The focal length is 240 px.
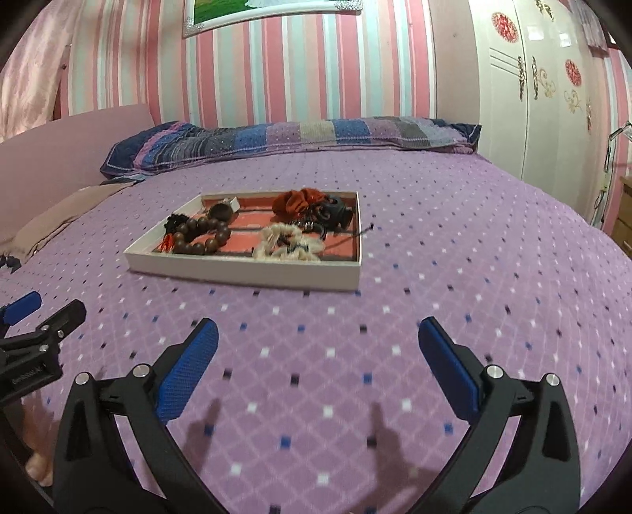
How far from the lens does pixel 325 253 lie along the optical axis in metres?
0.317

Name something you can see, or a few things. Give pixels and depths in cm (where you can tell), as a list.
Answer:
- thin dark string (365, 231)
- soft orange-red cloth scrunchie (298, 202): 38.8 cm
- cream fuzzy scrunchie (286, 245): 31.3 cm

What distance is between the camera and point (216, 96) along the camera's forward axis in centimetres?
146.6

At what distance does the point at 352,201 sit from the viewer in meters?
0.442

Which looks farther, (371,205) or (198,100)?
(198,100)

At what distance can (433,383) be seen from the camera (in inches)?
5.74

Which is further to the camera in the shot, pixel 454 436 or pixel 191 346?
pixel 454 436

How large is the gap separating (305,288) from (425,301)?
0.411ft

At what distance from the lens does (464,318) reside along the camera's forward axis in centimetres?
19.7

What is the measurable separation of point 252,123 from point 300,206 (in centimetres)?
155.3

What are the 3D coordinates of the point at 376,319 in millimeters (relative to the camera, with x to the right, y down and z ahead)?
(56, 62, 212)

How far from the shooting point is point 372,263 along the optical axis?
0.296m

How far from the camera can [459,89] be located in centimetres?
106.8

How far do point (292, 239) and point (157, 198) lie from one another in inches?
23.68

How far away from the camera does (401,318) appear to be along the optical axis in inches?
8.25

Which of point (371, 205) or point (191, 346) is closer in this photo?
point (191, 346)

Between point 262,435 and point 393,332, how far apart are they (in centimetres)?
13.6

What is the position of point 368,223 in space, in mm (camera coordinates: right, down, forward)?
(88, -47, 394)
